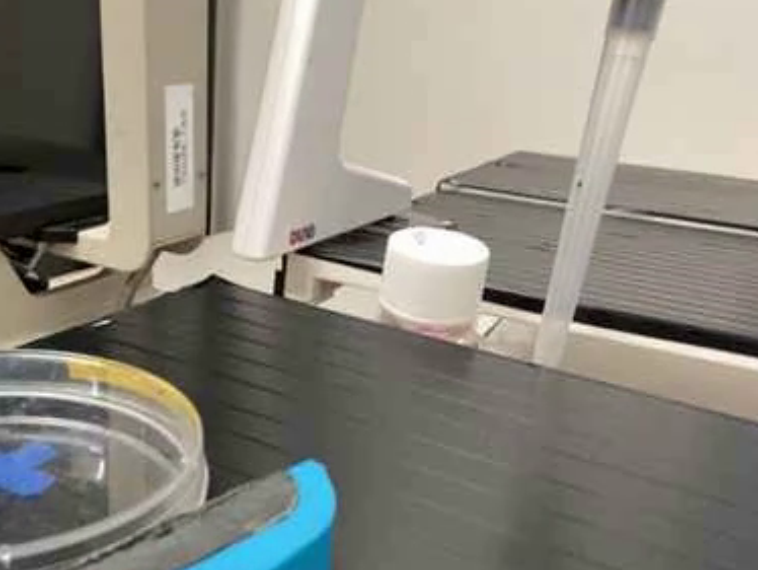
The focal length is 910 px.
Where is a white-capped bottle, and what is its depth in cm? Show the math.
Pixel: (436, 276)
Endpoints: (422, 334), (442, 228)
Span in the image = sqrt((442 - 422)^2 + (334 - 228)^2) = 108 px
True span: about 4.6 cm
Depth = focal length * true span / span in the image = 910 * 4.6 / 108 = 38.8 cm
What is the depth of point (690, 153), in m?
1.115
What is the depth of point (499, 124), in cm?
121.9
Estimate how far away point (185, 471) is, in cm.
20.9
